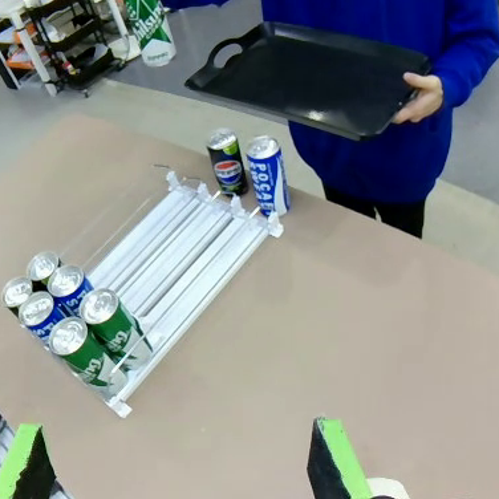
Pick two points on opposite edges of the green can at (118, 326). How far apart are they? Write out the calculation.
Actual span ≈ 5.2 cm
Endpoints: (100, 340), (132, 316)
Span in the image = √((132 − 100)² + (340 − 316)²) = 40 px
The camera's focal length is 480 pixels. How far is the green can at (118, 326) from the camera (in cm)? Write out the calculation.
Depth = focal length × actual span / span in the image = 480 × 5.2 / 40 = 62.4 cm
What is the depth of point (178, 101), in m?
2.649
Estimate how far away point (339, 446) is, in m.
0.112
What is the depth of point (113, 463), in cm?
60.4
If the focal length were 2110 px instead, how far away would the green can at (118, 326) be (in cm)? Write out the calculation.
Depth = focal length × actual span / span in the image = 2110 × 5.2 / 40 = 274.3 cm
